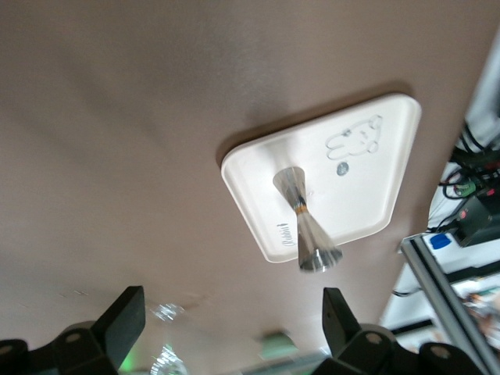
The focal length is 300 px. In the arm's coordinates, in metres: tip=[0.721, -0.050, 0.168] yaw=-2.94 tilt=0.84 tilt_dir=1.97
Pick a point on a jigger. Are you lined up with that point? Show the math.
Jigger: at (305, 229)
Spot straight below the gripper: (196, 109)
Offset right in the image ~ 0.088 m
Offset up in the image ~ -0.110 m
Image right, in the arm's axes = (cos(yaw), sin(yaw)) = (cos(-2.94), sin(-2.94)) = (-0.980, -0.200)
Image up, in the arm's axes = (-sin(yaw), cos(yaw)) = (0.200, -0.980)
Move = offset right * image right + offset up * image up = 0.088 * (-0.980, -0.200) + (-0.110) * (0.200, -0.980) = (-0.108, 0.090) m
Target = tip + move = (0.721, -0.050) + (-0.108, 0.090) = (0.613, 0.040) m
Distance to move = sqrt((-0.108)**2 + 0.090**2) = 0.141 m
Lined up (within 0.02 m)? 0.141 >= 0.02, so no
